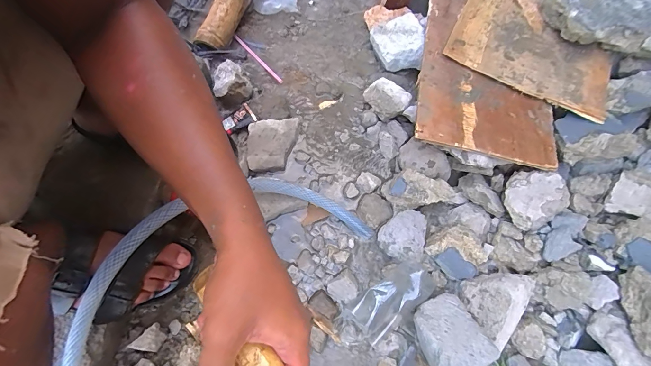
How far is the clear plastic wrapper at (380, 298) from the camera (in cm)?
46.4
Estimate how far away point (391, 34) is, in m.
0.64
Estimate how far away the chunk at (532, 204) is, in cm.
51.3
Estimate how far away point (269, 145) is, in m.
0.55
